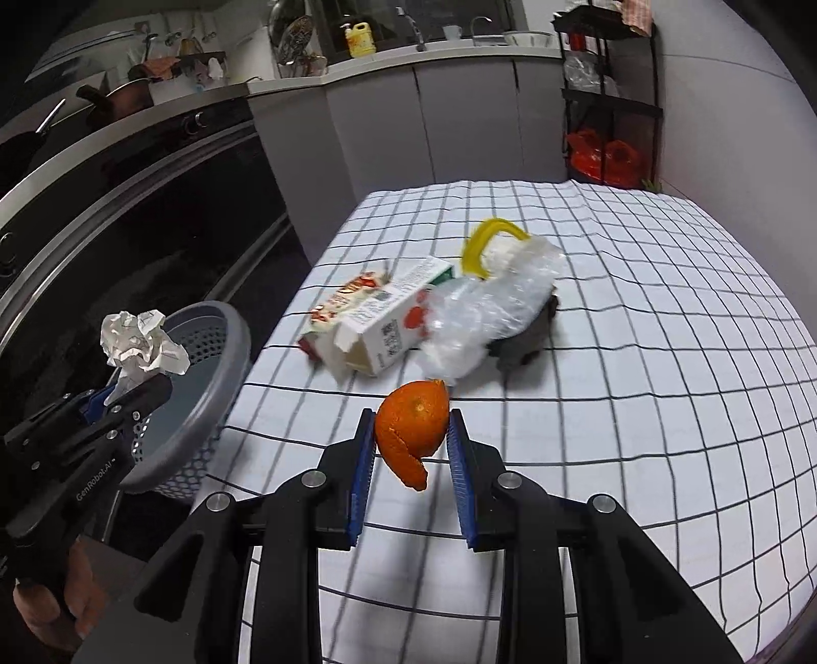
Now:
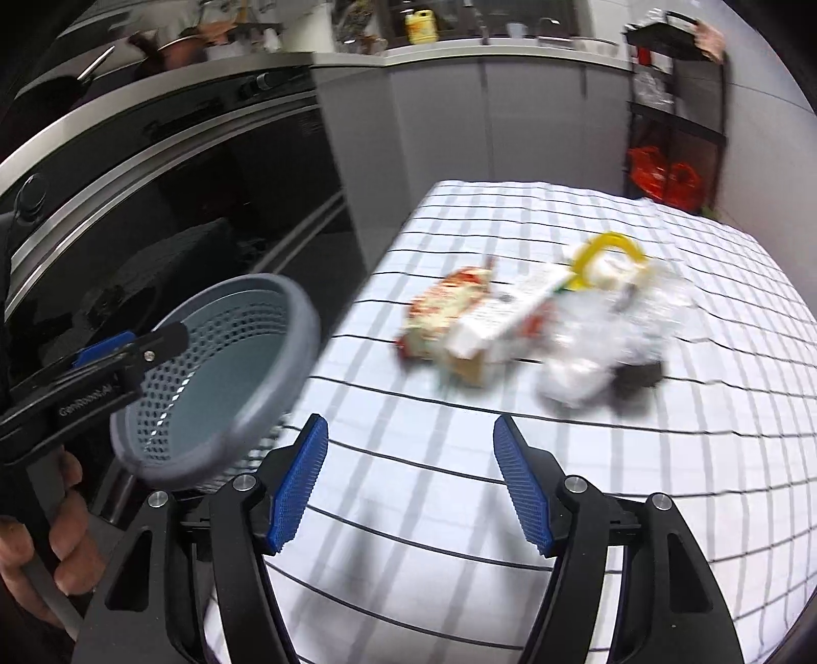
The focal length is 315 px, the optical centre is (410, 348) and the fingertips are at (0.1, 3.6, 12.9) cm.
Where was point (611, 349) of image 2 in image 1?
[474, 327]
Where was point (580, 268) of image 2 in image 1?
[474, 258]
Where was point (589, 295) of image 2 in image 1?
[462, 280]
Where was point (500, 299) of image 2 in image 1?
[377, 297]
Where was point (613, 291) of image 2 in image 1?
[497, 274]
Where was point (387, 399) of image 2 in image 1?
[301, 395]
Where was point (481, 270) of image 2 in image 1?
[378, 274]
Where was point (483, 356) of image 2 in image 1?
[366, 349]
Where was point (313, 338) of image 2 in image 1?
[245, 352]
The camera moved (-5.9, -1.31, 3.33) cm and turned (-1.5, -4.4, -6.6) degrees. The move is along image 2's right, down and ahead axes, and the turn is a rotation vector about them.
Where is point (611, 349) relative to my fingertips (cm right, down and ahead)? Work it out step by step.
Same point in image 1: (474, 327)
Lens distortion: too large to triangulate
Estimated depth ~ 15.1 cm
Right of the camera ~ 11.3 cm
Down from the camera ~ 0.1 cm
Offset = (right, down, depth) - fingertips = (11.3, 0.1, 15.1) - (0.1, 3.6, 12.9) = (11.2, -3.5, 2.2) cm
If I closed now, would that point be between the fingertips? no
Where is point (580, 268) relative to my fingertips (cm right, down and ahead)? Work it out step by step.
Same point in image 1: (474, 258)
Lens distortion: too large to triangulate
Estimated depth ~ 23.8 cm
Right of the camera ~ 14.8 cm
Down from the camera ~ -6.9 cm
Offset = (right, down, depth) - fingertips = (14.8, -6.9, 23.8) - (0.1, 3.6, 12.9) = (14.7, -10.5, 10.9) cm
If I closed now, would that point be between the fingertips? no
